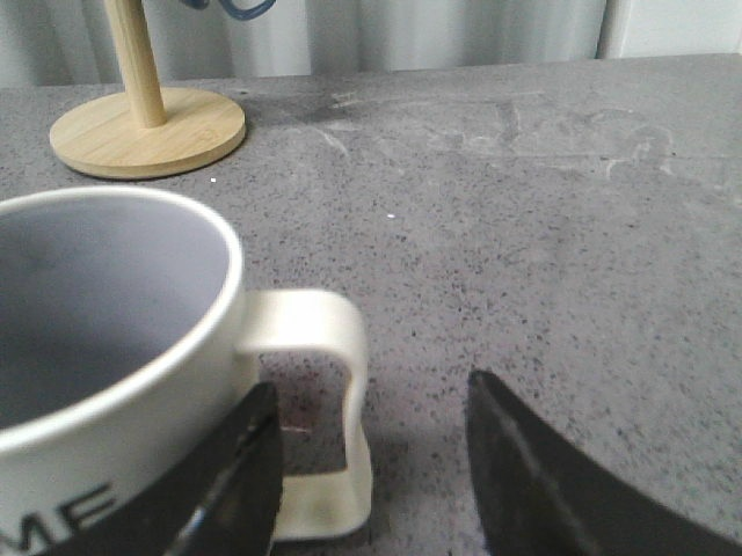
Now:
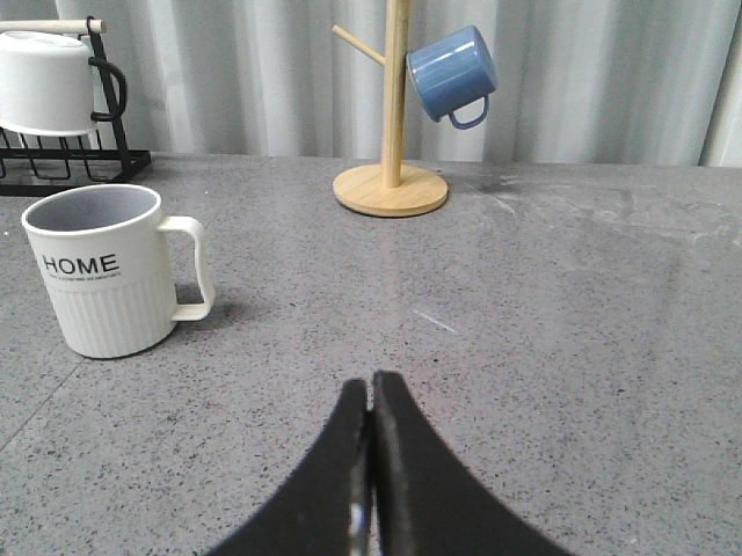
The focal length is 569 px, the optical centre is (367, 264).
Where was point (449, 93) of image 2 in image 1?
out of view
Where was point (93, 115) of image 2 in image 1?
out of view
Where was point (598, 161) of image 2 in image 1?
[469, 63]
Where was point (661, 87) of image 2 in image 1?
out of view
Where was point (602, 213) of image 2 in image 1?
[473, 141]
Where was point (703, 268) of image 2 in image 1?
[628, 220]
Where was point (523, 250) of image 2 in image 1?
[354, 220]
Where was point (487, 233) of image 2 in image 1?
[301, 193]
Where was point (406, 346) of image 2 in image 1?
hidden
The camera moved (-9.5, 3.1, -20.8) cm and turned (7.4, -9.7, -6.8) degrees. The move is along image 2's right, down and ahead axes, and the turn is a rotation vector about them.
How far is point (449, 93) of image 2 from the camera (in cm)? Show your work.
Match in image 1: out of view, so can't triangulate
Estimated depth ≈ 53.1 cm
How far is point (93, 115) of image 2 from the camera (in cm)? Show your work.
Match in image 1: out of view, so can't triangulate
Estimated depth ≈ 60.0 cm
